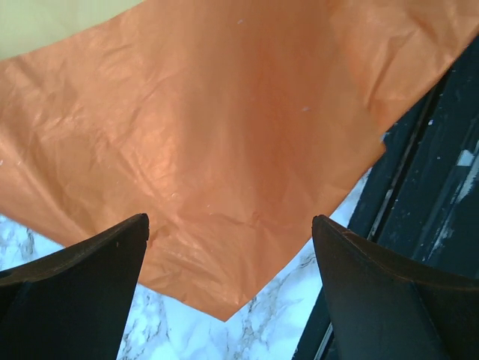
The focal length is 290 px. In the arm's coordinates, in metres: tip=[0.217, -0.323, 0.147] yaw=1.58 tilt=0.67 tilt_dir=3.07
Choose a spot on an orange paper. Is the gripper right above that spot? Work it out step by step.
Orange paper: pixel (227, 119)
Going straight down, the gripper lands at: (226, 183)
Gap right in the image ≈ 0.000 m
Gap up in the image ≈ 0.051 m
Image right, in the arm's axes = (cos(yaw), sin(yaw)) = (cos(1.58), sin(1.58)) = (-0.009, 1.000)
Image up, in the arm's axes = (-sin(yaw), cos(yaw)) = (-1.000, -0.009)
Move = gap right * image right + gap up * image up = 0.000 * (-0.009, 1.000) + 0.051 * (-1.000, -0.009) = (-0.051, 0.000) m
New position = tip + move = (0.217, -0.323) + (-0.051, 0.000) = (0.166, -0.323) m
Distance to move = sqrt((-0.051)^2 + 0.000^2) = 0.051 m
Lined up (within 0.02 m)? 0.051 >= 0.02, so no
